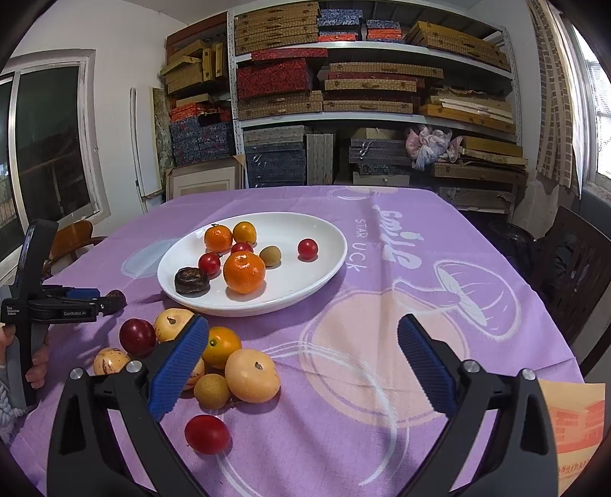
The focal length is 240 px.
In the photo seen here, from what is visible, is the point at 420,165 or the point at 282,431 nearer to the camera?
the point at 282,431

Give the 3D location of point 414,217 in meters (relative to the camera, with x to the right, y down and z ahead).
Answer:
(0.235, -0.067, 0.466)

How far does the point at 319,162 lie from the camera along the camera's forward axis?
54.56 inches

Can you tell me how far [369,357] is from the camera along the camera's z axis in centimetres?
18.3

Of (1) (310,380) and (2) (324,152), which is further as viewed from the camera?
(2) (324,152)

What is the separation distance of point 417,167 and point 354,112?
47.5cm

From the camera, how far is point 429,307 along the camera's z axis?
229 millimetres

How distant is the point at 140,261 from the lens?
1.195ft

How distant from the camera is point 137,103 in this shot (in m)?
1.07

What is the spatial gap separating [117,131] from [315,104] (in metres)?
1.28

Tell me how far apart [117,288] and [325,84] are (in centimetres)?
135.9

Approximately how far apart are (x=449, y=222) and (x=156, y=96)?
6.331 feet

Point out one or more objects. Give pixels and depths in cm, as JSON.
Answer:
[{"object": "lone red tomato", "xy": [208, 434], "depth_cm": 10.2}, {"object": "plate", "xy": [306, 290], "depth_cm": 21.7}]

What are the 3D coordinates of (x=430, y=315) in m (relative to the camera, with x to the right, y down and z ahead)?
(0.133, 0.070, 0.217)

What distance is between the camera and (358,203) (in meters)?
0.55

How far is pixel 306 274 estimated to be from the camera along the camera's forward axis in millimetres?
289

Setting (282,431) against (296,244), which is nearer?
(282,431)

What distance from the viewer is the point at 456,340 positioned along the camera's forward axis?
0.18m
